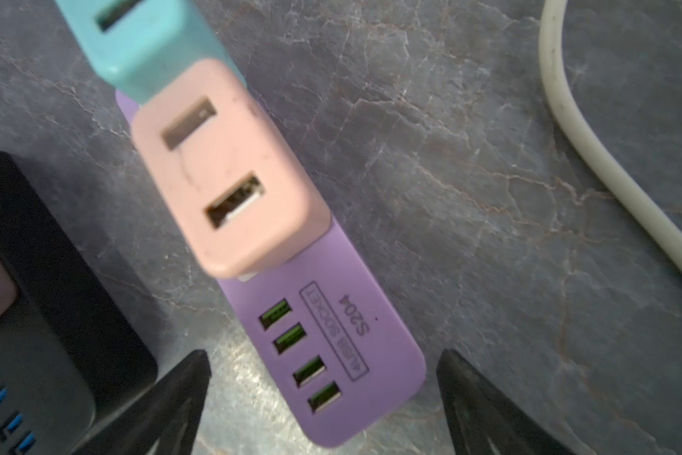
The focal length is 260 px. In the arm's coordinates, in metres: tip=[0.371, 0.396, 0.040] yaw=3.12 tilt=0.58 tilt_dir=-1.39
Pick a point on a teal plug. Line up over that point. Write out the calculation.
Teal plug: at (142, 40)
Going straight down, the gripper lands at: (319, 365)
Offset right in the picture ≈ -0.031 m
Offset up in the picture ≈ 0.082 m
Picture right, in the arm's axes = (cos(yaw), sin(yaw)) = (cos(3.12), sin(3.12)) = (-1.000, 0.022)
Picture up, in the arm's axes = (-sin(yaw), cos(yaw)) = (-0.022, -1.000)
Move = offset right × picture right + offset up × picture up = -0.031 × (-1.000, 0.022) + 0.082 × (-0.022, -1.000) = (0.029, -0.083) m
New position = tip + move = (0.371, 0.396) + (0.029, -0.083) = (0.400, 0.313) m
Length of the move = √(0.029² + (-0.083)²) = 0.088 m
Lined up before moving (within 0.02 m)? 0.088 ≥ 0.02, so no
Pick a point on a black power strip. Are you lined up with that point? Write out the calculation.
Black power strip: at (61, 362)
Going straight down, the gripper lands at: (319, 365)
Offset right in the picture ≈ -0.103 m
Offset up in the picture ≈ -0.002 m
Picture right, in the arm's axes = (cos(yaw), sin(yaw)) = (cos(3.12), sin(3.12)) = (-1.000, 0.022)
Picture up, in the arm's axes = (-sin(yaw), cos(yaw)) = (-0.022, -1.000)
Move = offset right × picture right + offset up × picture up = -0.103 × (-1.000, 0.022) + (-0.002) × (-0.022, -1.000) = (0.103, 0.000) m
New position = tip + move = (0.371, 0.396) + (0.103, 0.000) = (0.474, 0.396) m
Length of the move = √(0.103² + 0.000²) = 0.103 m
Lined up (within 0.02 m)? 0.103 ≥ 0.02, so no
